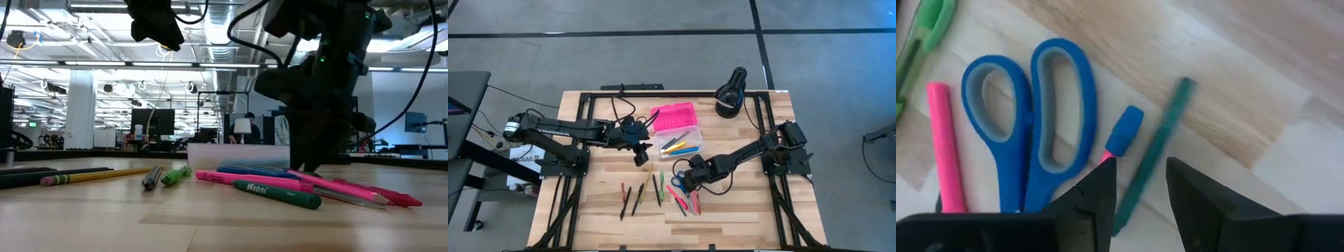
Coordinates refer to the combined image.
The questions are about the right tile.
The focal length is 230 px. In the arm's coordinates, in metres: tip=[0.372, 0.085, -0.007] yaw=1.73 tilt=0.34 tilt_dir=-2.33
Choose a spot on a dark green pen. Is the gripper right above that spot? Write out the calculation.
Dark green pen: at (1151, 157)
Spot straight below the gripper: (1144, 163)
Error right in the image ≈ 0.003 m
Error up in the image ≈ 0.002 m
Image right, in the arm's axes = (cos(yaw), sin(yaw)) = (cos(1.73), sin(1.73)) = (-0.159, 0.987)
Image up, in the arm's axes = (-sin(yaw), cos(yaw)) = (-0.987, -0.159)
Move = error right × image right + error up × image up = 0.003 × (-0.159, 0.987) + 0.002 × (-0.987, -0.159) = (-0.002, 0.003) m
Target = tip + move = (0.372, 0.085) + (-0.002, 0.003) = (0.370, 0.088) m
Distance to move = √((-0.002)² + 0.003²) = 0.004 m
Lined up (within 0.02 m)? 0.004 < 0.02, so yes
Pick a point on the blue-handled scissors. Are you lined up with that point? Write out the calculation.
Blue-handled scissors: at (1029, 126)
Spot straight below the gripper: (1144, 163)
Error right in the image ≈ -0.060 m
Error up in the image ≈ 0.018 m
Image right, in the arm's axes = (cos(yaw), sin(yaw)) = (cos(1.73), sin(1.73)) = (-0.159, 0.987)
Image up, in the arm's axes = (-sin(yaw), cos(yaw)) = (-0.987, -0.159)
Move = error right × image right + error up × image up = -0.060 × (-0.159, 0.987) + 0.018 × (-0.987, -0.159) = (-0.008, -0.062) m
Target = tip + move = (0.372, 0.085) + (-0.008, -0.062) = (0.364, 0.023) m
Distance to move = √((-0.008)² + (-0.062)²) = 0.063 m
Lined up (within 0.02 m)? 0.063 ≥ 0.02, so no
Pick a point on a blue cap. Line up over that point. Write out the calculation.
Blue cap: at (1123, 131)
Spot straight below the gripper: (1144, 163)
Error right in the image ≈ -0.010 m
Error up in the image ≈ 0.016 m
Image right, in the arm's axes = (cos(yaw), sin(yaw)) = (cos(1.73), sin(1.73)) = (-0.159, 0.987)
Image up, in the arm's axes = (-sin(yaw), cos(yaw)) = (-0.987, -0.159)
Move = error right × image right + error up × image up = -0.010 × (-0.159, 0.987) + 0.016 × (-0.987, -0.159) = (-0.014, -0.012) m
Target = tip + move = (0.372, 0.085) + (-0.014, -0.012) = (0.358, 0.073) m
Distance to move = √((-0.014)² + (-0.012)²) = 0.018 m
Already lined up (within 0.02 m)? 0.018 < 0.02, so yes
